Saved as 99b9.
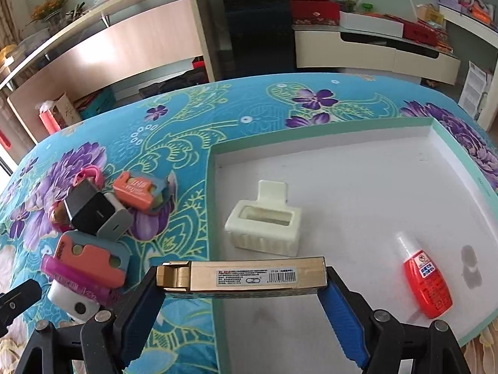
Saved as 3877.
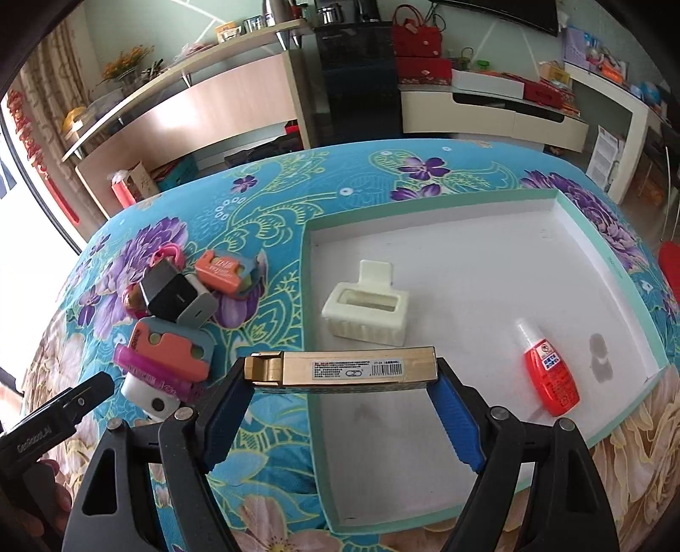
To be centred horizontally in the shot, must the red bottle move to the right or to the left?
Left
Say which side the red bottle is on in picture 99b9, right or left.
Right
